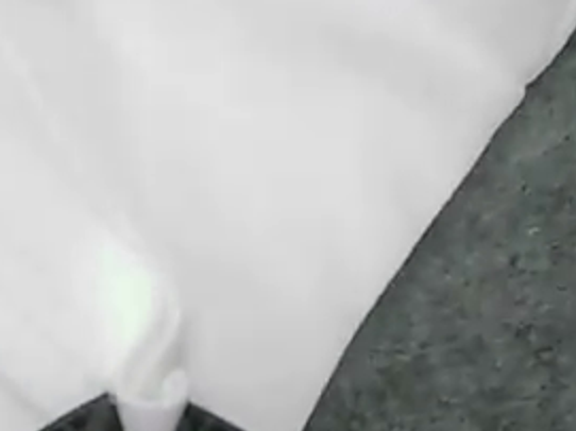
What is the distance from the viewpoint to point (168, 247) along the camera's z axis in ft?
0.482

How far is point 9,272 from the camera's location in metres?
0.143

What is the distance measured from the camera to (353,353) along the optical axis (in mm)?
163

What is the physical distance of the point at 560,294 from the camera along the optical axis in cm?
16.9

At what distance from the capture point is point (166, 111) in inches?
5.69

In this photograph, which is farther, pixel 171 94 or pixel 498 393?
pixel 498 393

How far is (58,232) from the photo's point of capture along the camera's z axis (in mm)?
143

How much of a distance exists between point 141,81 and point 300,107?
25mm

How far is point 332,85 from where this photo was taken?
0.151 m

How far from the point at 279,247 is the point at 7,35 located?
5.1 cm

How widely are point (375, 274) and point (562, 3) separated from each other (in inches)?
1.98

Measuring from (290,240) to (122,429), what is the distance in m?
0.041

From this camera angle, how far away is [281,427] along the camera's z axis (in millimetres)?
159

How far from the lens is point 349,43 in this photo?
0.150 meters

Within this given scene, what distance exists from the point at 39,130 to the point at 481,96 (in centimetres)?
6.9

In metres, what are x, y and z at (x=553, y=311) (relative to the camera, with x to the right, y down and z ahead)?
(0.045, 0.017, 0.169)

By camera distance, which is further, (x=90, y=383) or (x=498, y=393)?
(x=498, y=393)

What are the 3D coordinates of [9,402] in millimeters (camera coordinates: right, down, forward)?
(-44, 29, 147)

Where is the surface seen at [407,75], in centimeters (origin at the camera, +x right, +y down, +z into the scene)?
(1.8, -2.1, 15.4)
